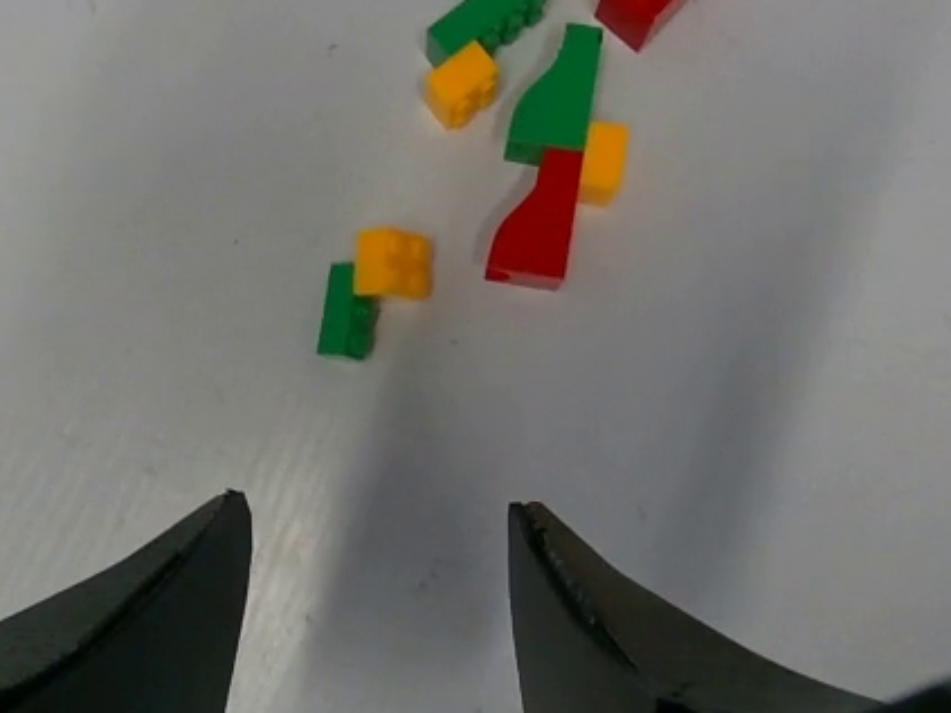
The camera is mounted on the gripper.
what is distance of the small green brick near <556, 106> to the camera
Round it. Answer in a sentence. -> The camera depth at the small green brick near <556, 106> is 8 inches.
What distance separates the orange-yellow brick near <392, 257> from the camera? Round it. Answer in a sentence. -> Relative to the camera, the orange-yellow brick near <392, 257> sits at a depth of 8 inches.
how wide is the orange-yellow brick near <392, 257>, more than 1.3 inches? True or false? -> False.
